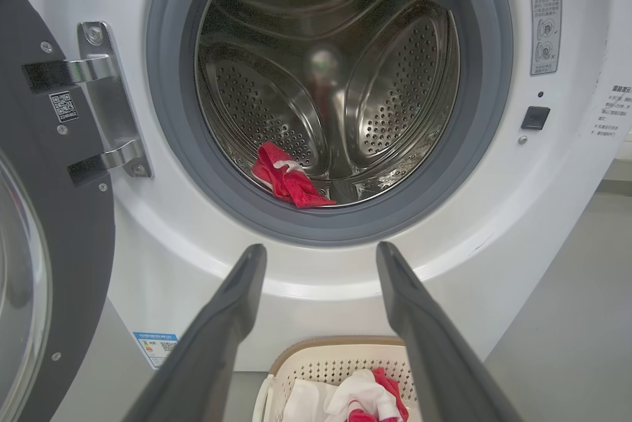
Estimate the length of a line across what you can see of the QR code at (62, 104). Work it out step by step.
True size ≈ 2.0 cm
Edge pixels: (58, 93), (69, 120)
Size in the image = √((69 − 58)² + (120 − 93)²) = 29 px
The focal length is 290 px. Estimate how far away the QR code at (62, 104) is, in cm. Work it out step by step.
Distance = focal length × true size ÷ size in the image = 290 × 2.0 ÷ 29 = 20.0 cm
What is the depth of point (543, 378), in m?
0.50
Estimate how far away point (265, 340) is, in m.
0.44
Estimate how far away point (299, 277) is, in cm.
38.6
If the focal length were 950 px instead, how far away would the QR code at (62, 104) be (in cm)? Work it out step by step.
Distance = focal length × true size ÷ size in the image = 950 × 2.0 ÷ 29 = 65.5 cm
